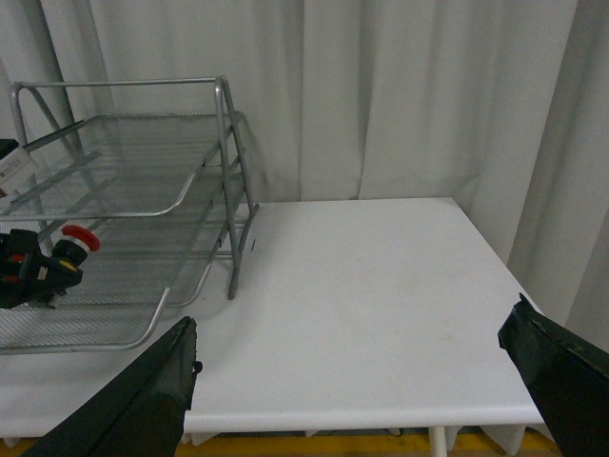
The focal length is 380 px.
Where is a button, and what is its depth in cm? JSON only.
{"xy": [87, 234], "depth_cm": 42.3}
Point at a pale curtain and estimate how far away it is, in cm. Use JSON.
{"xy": [400, 95], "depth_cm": 64.3}
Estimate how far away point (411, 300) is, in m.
0.502
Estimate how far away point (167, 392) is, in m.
0.083
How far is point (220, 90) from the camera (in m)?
0.494
